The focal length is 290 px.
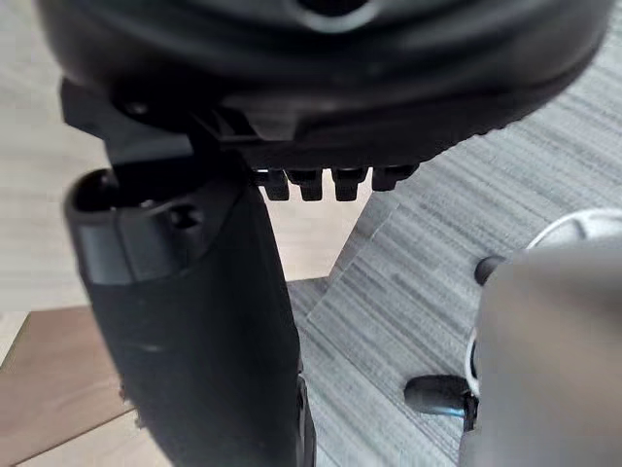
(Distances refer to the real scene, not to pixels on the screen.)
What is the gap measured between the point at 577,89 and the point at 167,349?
0.74 m

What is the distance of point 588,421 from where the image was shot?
0.10m

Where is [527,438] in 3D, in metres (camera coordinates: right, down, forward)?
(0.083, 0.079, 0.115)

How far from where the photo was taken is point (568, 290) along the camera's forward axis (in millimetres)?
130

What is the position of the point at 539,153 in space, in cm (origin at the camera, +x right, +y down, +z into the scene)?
(39.9, -15.2, 52.3)

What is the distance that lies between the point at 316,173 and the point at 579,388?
12.6cm

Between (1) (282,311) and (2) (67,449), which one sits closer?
(1) (282,311)

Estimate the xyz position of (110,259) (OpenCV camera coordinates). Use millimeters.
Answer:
(-33, 3, 47)

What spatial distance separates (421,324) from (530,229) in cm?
25.8

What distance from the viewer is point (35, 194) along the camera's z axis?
7.39 inches

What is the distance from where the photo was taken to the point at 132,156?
0.176ft

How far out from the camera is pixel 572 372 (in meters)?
0.11

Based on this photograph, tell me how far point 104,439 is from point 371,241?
0.59 m

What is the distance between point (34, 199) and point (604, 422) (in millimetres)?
305

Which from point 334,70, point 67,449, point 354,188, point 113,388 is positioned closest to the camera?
point 334,70

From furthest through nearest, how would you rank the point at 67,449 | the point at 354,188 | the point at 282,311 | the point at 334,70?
the point at 67,449
the point at 354,188
the point at 282,311
the point at 334,70

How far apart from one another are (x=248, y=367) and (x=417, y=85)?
0.205 ft

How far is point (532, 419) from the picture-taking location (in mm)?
115

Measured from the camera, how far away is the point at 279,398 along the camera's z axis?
0.07 metres

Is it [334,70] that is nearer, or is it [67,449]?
[334,70]

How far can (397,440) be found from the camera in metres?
0.57

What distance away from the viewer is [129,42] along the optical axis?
1.65 inches
